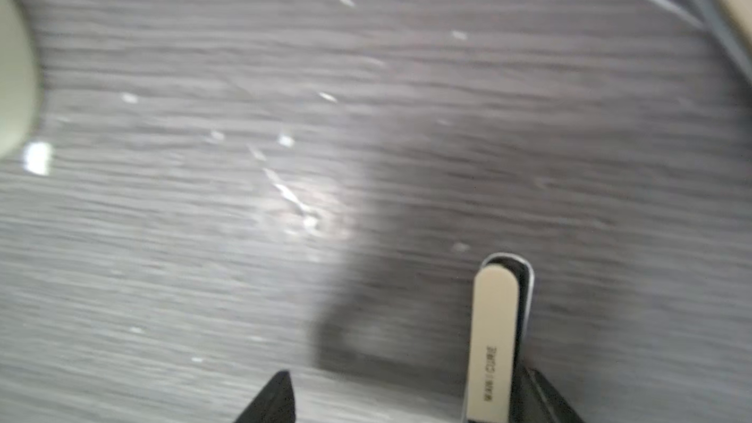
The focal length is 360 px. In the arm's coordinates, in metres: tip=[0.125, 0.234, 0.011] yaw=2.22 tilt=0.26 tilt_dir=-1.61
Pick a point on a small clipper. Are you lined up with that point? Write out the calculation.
Small clipper: pixel (495, 347)
Where the gripper would land: (424, 372)
Gap right in the image ≈ 0.018 m
Gap up in the image ≈ 0.015 m
Image right, in the arm's axes = (cos(yaw), sin(yaw)) = (cos(2.22), sin(2.22)) = (-0.605, 0.797)
Image up, in the arm's axes = (-sin(yaw), cos(yaw)) = (-0.797, -0.605)
Move = gap right × image right + gap up × image up = 0.018 × (-0.605, 0.797) + 0.015 × (-0.797, -0.605) = (-0.023, 0.005) m
Target = tip + move = (0.125, 0.234) + (-0.023, 0.005) = (0.102, 0.239) m
Distance to move = √((-0.023)² + 0.005²) = 0.024 m
Lined up (within 0.02 m)? 0.024 ≥ 0.02, so no
